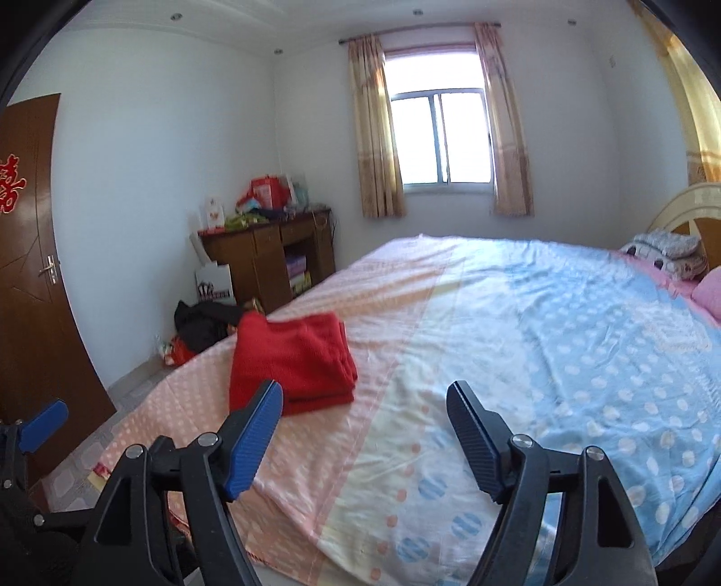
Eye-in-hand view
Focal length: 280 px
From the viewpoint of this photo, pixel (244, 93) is 1.979 meters away.
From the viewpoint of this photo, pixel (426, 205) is 2.348 meters away.
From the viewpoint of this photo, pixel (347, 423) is 0.343 meters away.
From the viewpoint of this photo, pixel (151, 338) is 1.563 meters away.
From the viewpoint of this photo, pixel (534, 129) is 1.666 meters away.
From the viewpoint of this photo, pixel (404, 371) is 0.437 meters away.
